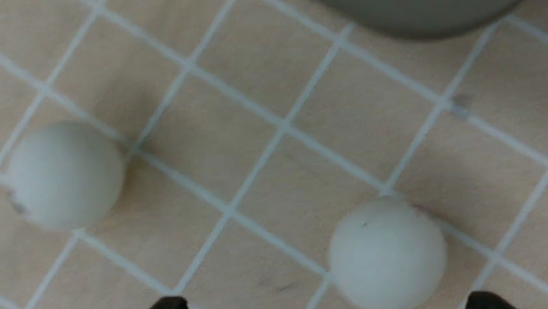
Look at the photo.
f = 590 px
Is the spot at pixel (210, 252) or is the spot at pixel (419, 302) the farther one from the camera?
the spot at pixel (210, 252)
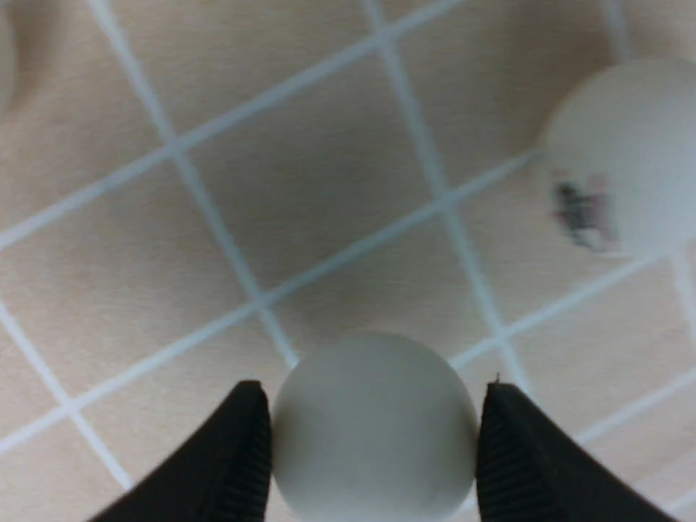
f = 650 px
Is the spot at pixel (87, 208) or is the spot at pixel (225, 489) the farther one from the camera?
the spot at pixel (87, 208)
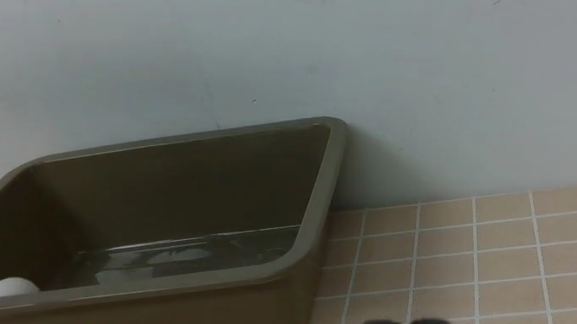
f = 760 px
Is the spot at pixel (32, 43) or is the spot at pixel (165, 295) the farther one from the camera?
the spot at pixel (32, 43)
